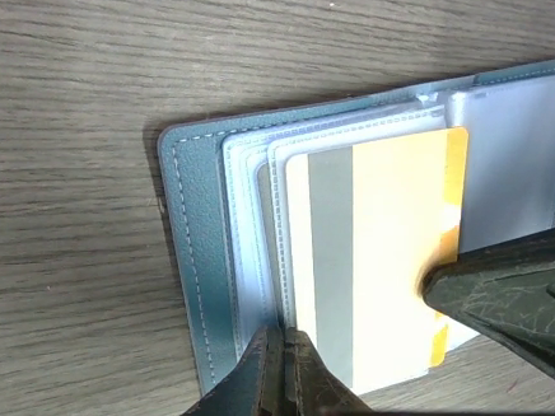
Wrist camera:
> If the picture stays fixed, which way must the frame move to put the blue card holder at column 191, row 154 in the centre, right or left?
Left.
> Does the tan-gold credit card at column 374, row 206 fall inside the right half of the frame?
Yes.
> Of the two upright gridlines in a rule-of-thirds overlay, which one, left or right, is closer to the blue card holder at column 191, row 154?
Left.
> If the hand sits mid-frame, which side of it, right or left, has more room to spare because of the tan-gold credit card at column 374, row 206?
Left.
